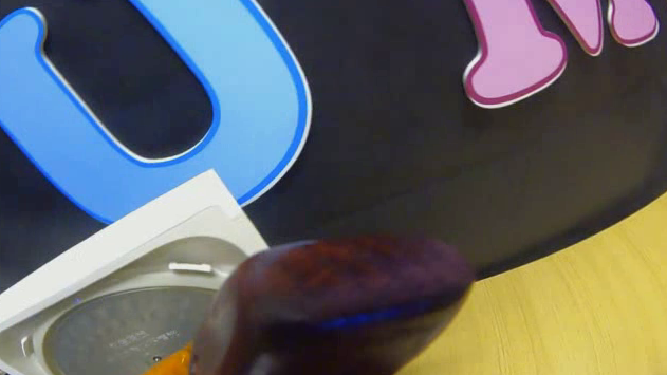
Which is farther away in this picture, pixel <233, 240> or pixel <488, 249>? Answer in a sentence.
Answer: Ranking pixel <233, 240> and pixel <488, 249> by depth, the farther comes out as pixel <488, 249>.
How far is pixel <488, 249> to pixel <68, 235>? Roughly is fine. Answer in a sentence.
Answer: The Euclidean distance from pixel <488, 249> to pixel <68, 235> measures 0.48 meters.
At what distance from the camera does pixel <95, 83> appear? Roughly is fine. Answer in a sentence.
Answer: From the look of it, pixel <95, 83> is 0.21 meters from the camera.
Which one is more distant from the lens: pixel <201, 257> or pixel <306, 158>? Answer in a sentence.
Answer: Between pixel <201, 257> and pixel <306, 158>, the more distant from the lens is pixel <306, 158>.
